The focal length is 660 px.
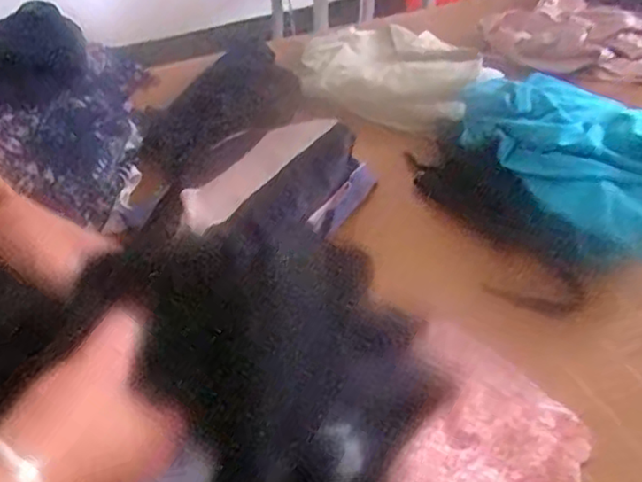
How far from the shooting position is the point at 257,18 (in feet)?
7.376

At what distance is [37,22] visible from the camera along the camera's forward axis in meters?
0.756

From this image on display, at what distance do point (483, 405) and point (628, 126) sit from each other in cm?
36.2

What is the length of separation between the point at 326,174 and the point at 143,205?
22.3cm

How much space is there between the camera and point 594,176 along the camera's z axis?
26.77 inches

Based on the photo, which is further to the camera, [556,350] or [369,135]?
[369,135]

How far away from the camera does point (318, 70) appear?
959mm

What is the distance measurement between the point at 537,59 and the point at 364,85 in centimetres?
32.0

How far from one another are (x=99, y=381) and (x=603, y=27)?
100.3 centimetres

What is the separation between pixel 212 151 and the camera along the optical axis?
0.819 m

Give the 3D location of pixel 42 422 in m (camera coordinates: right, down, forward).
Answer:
(-0.121, 0.079, 0.279)

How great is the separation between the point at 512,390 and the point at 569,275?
6.78 inches

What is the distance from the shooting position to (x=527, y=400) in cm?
55.8

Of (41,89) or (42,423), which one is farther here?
(41,89)

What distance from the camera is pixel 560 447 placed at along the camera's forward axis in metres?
0.519

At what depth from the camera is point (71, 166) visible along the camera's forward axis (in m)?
0.685

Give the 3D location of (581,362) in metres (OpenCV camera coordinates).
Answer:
(0.239, 0.112, 0.615)

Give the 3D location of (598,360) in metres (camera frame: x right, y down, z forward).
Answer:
(0.253, 0.109, 0.615)

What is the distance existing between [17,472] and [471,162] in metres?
0.627

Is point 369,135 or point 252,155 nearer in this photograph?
point 252,155

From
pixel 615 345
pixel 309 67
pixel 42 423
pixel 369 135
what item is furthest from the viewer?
pixel 309 67

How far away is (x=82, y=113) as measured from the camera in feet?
2.353

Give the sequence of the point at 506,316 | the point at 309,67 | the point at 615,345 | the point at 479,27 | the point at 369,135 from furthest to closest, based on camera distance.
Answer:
the point at 479,27
the point at 309,67
the point at 369,135
the point at 506,316
the point at 615,345
